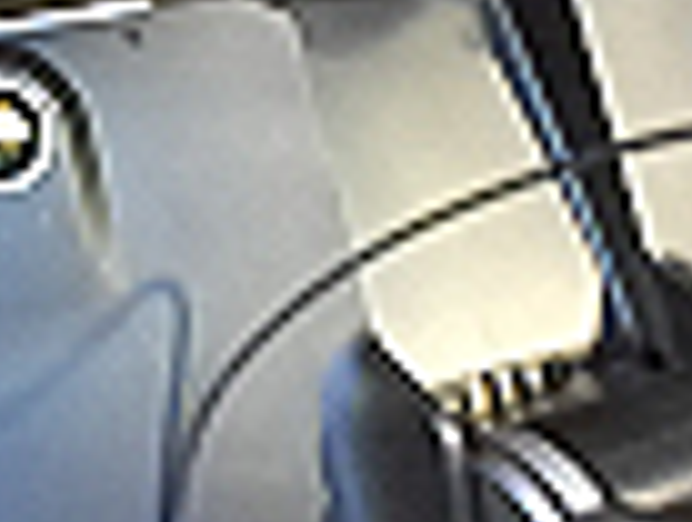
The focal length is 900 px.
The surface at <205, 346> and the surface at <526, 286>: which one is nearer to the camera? the surface at <205, 346>
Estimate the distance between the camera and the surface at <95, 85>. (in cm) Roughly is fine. around 41 centimeters
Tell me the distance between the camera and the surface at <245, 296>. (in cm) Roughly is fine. around 43 centimeters
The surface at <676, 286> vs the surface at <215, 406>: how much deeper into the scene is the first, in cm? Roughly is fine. around 15 centimeters
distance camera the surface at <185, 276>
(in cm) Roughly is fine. around 42 centimeters
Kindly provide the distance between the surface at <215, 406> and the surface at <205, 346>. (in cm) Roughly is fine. around 3 centimeters
